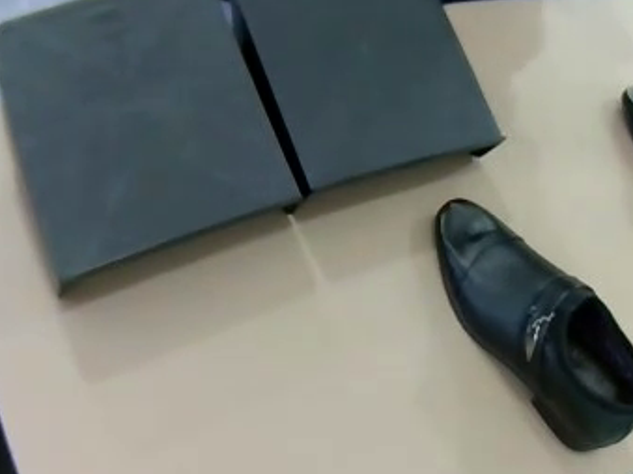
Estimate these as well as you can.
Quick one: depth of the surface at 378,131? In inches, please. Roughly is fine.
about 24 in
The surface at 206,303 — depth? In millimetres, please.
about 580 mm
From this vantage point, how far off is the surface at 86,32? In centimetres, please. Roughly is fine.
about 57 cm
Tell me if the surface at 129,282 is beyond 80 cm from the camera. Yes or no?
no
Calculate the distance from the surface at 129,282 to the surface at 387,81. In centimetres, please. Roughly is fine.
about 30 cm
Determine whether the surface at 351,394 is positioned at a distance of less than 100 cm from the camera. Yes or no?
yes
